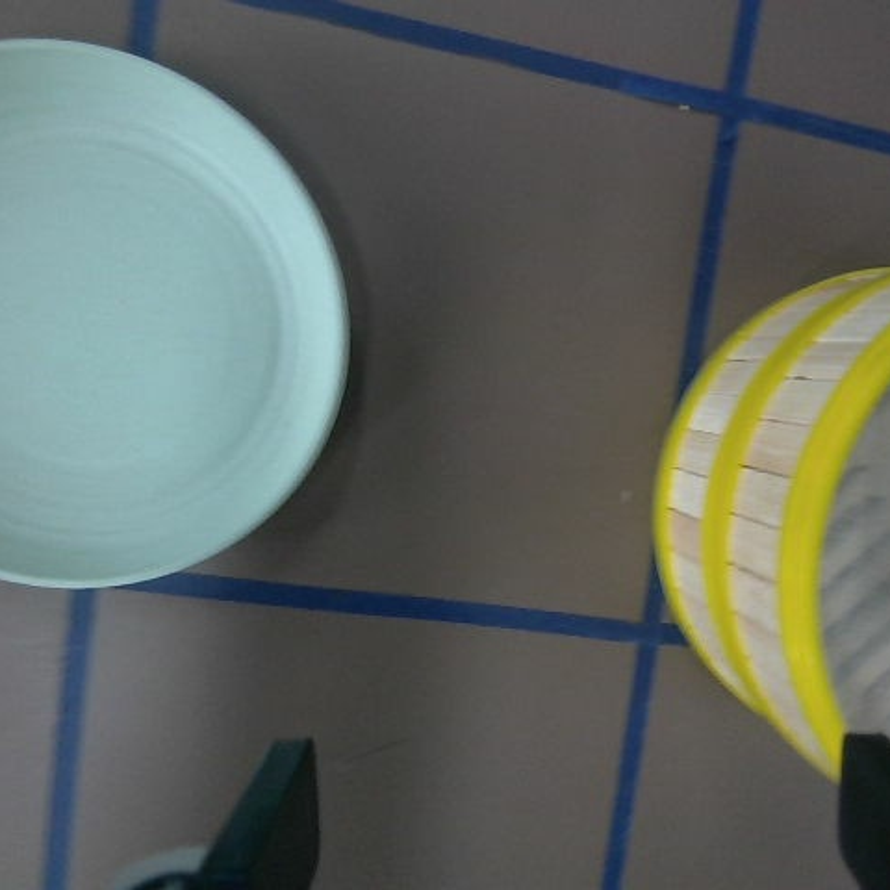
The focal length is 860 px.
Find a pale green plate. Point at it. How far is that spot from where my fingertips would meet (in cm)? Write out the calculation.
Where the fingertips would meet: pixel (572, 755), depth ≈ 16.0 cm
Pale green plate: pixel (127, 316), depth ≈ 34.3 cm
Forward = object depth - fingertip depth = 34.3 - 16.0 = 18.3 cm
Right of the fingertips ≈ -16.5 cm
Down from the fingertips ≈ -11.0 cm
Distance = √(forward² + right² + down²) = √(18.3² + (-16.5)² + (-11.0)²) = 27.0 cm
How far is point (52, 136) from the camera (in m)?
0.332
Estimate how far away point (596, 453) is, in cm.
38.3
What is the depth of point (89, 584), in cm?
32.5
